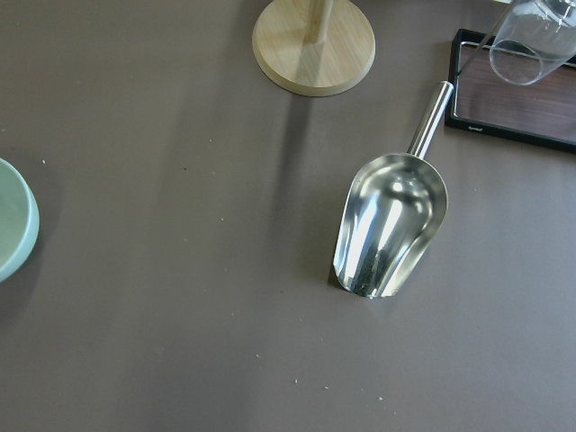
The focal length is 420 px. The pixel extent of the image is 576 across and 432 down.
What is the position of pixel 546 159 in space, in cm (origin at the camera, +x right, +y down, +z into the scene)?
(30.1, -6.4, 48.6)

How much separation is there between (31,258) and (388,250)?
1.165 ft

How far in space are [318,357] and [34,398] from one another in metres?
0.26

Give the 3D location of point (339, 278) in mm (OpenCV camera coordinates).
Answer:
(50, 63, 412)

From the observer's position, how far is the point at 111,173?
44.7 cm

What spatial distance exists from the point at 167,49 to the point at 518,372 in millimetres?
521

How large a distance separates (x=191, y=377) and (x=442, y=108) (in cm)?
37.5

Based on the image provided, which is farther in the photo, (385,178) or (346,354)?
(385,178)

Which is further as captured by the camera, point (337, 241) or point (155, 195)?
point (155, 195)

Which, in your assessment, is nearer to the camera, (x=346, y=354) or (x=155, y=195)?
(x=346, y=354)

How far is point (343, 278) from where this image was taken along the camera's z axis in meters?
0.41

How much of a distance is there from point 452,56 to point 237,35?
0.27 metres

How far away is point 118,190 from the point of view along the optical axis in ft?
1.45

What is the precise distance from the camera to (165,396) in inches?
15.02

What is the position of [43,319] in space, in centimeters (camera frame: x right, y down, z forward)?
(-23.4, 10.0, 39.5)

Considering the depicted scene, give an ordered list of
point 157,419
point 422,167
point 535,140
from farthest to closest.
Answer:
point 535,140 → point 422,167 → point 157,419

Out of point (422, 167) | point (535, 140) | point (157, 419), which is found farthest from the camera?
point (535, 140)

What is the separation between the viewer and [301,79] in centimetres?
48.7

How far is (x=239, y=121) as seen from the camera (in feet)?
1.56

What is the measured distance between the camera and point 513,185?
472 millimetres

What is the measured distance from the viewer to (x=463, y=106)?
497 mm

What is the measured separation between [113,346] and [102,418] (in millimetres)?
62

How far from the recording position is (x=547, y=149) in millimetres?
490
